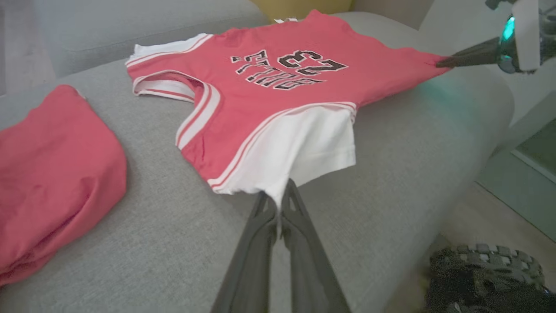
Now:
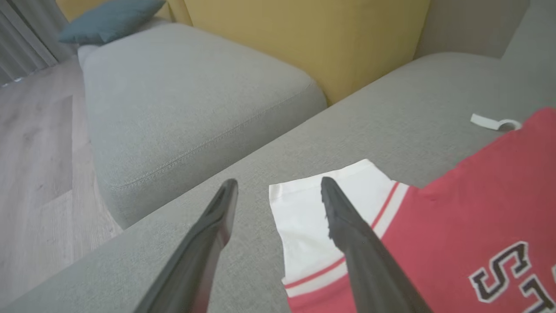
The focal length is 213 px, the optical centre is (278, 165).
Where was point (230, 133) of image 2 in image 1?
[182, 32]
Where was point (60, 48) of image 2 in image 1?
out of view
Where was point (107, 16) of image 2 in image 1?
out of view
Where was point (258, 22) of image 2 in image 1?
out of view
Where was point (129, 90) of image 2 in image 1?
out of view
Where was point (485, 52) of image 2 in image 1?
[395, 20]
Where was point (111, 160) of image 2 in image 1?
[69, 31]
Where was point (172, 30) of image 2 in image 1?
out of view
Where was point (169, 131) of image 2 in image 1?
[126, 17]
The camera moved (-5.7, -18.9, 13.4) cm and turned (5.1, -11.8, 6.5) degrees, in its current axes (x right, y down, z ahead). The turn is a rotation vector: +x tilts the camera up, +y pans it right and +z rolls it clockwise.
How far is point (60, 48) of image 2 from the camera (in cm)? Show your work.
In image 1: out of view, so can't triangulate
Estimated depth ≈ 227.5 cm
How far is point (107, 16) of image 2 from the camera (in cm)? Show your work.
In image 1: out of view, so can't triangulate
Estimated depth ≈ 106.4 cm
